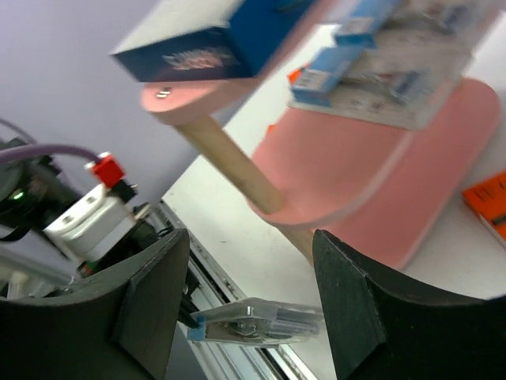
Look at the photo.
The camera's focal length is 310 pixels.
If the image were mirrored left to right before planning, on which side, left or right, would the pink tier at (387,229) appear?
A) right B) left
B
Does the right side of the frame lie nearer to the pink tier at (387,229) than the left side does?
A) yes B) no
A
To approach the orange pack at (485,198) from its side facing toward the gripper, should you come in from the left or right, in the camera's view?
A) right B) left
B
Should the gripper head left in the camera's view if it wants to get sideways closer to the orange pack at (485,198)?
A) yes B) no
B
